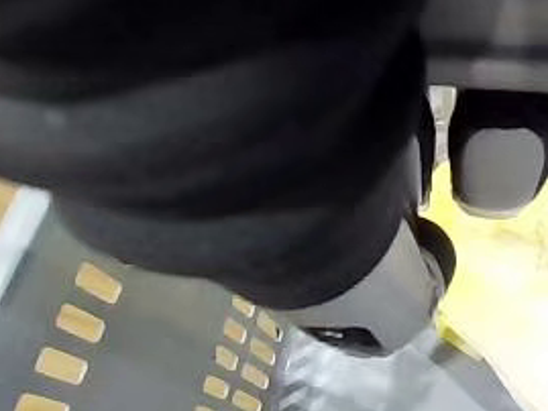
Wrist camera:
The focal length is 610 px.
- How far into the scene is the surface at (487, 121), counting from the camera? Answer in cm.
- approximately 8.6 centimetres
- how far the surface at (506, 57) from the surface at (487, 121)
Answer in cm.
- approximately 2.6 centimetres
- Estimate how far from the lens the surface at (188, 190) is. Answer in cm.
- approximately 6.4 centimetres
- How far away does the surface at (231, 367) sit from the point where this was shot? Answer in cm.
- approximately 28.3 centimetres
